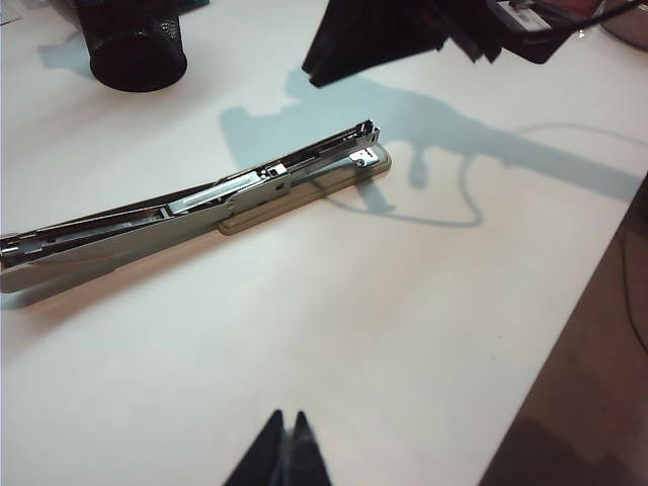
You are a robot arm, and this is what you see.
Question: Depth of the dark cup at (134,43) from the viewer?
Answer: Around 39.2 cm.

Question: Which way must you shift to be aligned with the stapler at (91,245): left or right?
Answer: Left.

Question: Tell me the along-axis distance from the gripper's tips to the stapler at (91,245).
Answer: Around 17.1 cm.

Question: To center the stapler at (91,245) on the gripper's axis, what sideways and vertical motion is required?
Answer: Left 13.4 cm and down 5.3 cm.

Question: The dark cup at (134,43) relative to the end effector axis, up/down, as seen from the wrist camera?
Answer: Up 3.9 cm.

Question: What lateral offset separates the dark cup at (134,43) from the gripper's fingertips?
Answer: Left 16.3 cm.

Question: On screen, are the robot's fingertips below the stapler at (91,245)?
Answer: Yes.

